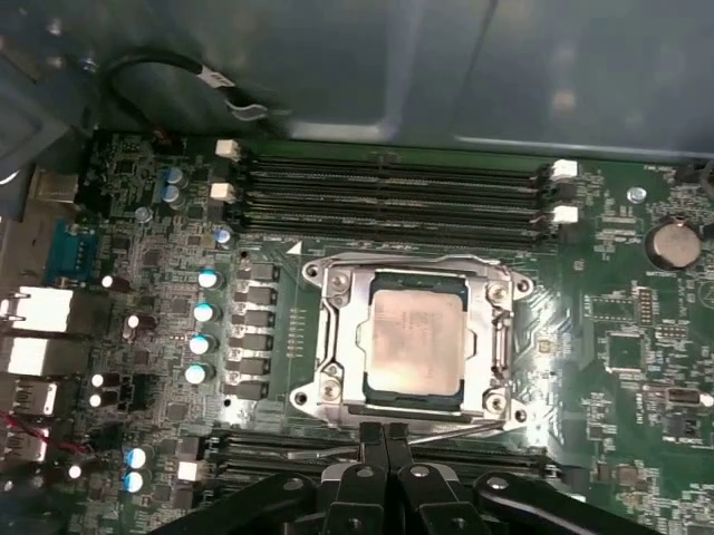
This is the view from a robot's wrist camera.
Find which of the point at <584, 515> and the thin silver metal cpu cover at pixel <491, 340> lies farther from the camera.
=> the thin silver metal cpu cover at pixel <491, 340>
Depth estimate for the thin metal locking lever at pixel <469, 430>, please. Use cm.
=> 18.5 cm
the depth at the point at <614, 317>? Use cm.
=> 19.4 cm
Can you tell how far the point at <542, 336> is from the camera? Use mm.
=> 193 mm
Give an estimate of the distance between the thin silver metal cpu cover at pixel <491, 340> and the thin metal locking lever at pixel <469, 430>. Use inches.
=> 1.5 in
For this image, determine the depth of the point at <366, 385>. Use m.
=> 0.184 m
